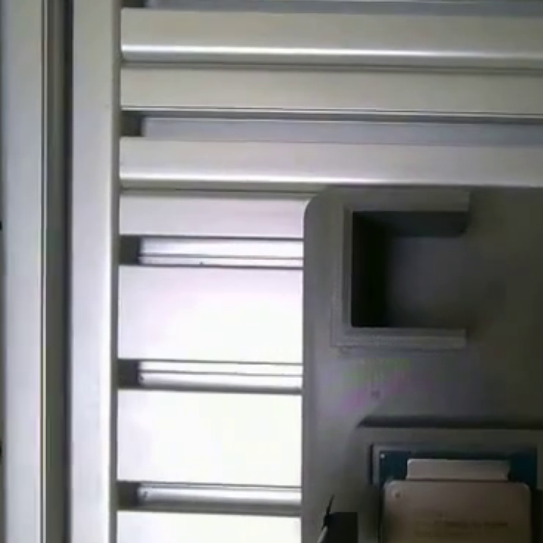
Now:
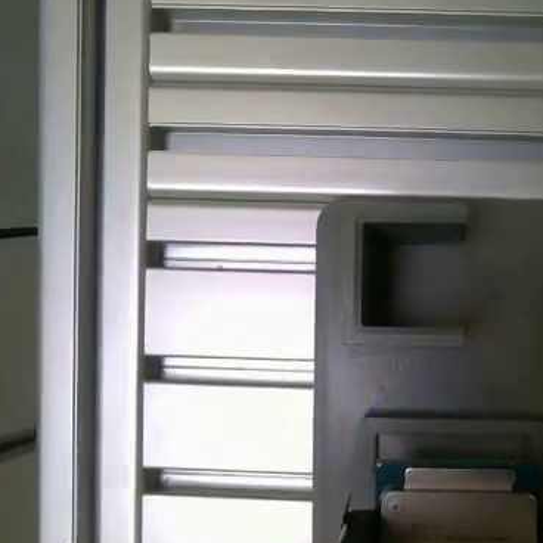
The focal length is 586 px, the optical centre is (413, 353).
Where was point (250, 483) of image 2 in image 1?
[234, 497]
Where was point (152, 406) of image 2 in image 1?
[127, 415]
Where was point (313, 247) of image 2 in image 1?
[300, 241]
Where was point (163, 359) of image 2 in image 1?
[139, 363]
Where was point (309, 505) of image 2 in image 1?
[297, 521]
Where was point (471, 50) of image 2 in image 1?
[471, 26]
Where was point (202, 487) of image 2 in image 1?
[183, 502]
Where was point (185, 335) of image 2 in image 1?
[163, 338]
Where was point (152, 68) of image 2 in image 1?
[124, 47]
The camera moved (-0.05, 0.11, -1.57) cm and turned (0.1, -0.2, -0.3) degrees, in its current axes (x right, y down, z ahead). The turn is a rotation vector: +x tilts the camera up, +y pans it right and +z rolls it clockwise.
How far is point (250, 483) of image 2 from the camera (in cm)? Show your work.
In image 1: (234, 497)
Lens distortion: small
Without the rotation = (234, 497) rotated by (-0.1, 0.2, 0.3) degrees = (235, 497)
Shift in x = 235 - 250 = -15 px
Pixels from centre = 235 - 413 = -178 px
Depth = (focal length * move right - pixels from centre * move ahead) / shift = (586 * (-0.05) - (-178) * (-1.57)) / (-15) = (-29.3 - 279.46) / (-15) = -308.76 / (-15) = 20.6 cm
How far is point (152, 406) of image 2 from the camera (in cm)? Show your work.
In image 1: (127, 415)
Lens distortion: small
Without the rotation = (127, 415) rotated by (-0.1, 0.2, 0.3) degrees = (129, 414)
Shift in x = 129 - 152 = -23 px
Pixels from centre = 129 - 413 = -284 px
Depth = (focal length * move right - pixels from centre * move ahead) / shift = (586 * (-0.05) - (-284) * (-1.57)) / (-23) = (-29.3 - 445.88) / (-23) = -475.18 / (-23) = 20.7 cm
